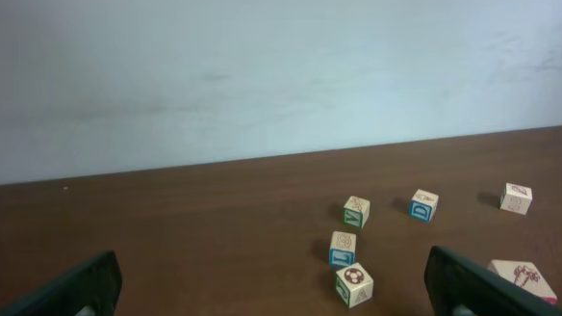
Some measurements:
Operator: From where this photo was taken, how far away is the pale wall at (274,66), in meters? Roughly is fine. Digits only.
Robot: 0.56
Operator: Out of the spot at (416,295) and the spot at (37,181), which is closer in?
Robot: spot at (416,295)
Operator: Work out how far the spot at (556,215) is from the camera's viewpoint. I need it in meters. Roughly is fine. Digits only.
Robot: 0.46
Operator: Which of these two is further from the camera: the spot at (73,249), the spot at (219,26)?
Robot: spot at (219,26)
